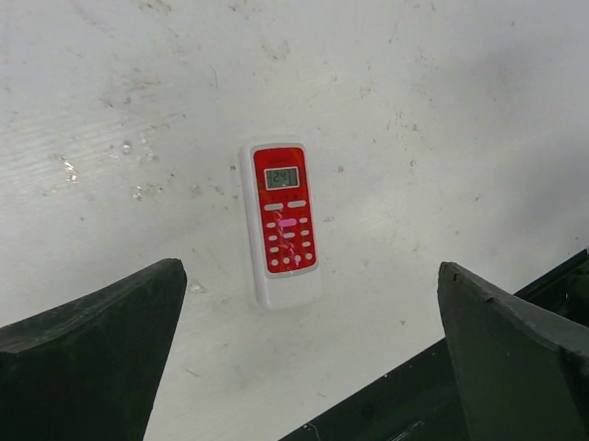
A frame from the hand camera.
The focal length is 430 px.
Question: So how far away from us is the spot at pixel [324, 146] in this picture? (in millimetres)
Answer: Its depth is about 367 millimetres.

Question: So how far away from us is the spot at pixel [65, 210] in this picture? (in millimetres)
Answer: Its depth is about 295 millimetres.

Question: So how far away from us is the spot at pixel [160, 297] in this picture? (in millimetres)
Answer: Its depth is about 132 millimetres.

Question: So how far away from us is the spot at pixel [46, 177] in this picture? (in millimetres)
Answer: Its depth is about 291 millimetres.

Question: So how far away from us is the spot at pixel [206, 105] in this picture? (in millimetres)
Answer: Its depth is about 329 millimetres.

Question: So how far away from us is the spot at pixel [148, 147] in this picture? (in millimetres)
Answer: Its depth is about 314 millimetres.

